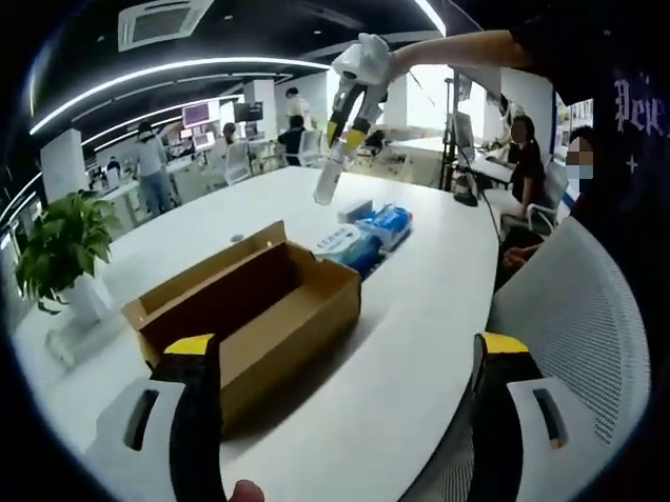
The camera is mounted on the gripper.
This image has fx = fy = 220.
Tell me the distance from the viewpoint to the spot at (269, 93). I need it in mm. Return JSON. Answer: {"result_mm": 5024}
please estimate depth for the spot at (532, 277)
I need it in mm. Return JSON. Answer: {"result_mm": 247}
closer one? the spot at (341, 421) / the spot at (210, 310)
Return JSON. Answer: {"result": "spot at (341, 421)"}
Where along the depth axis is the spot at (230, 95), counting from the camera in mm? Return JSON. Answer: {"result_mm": 5032}
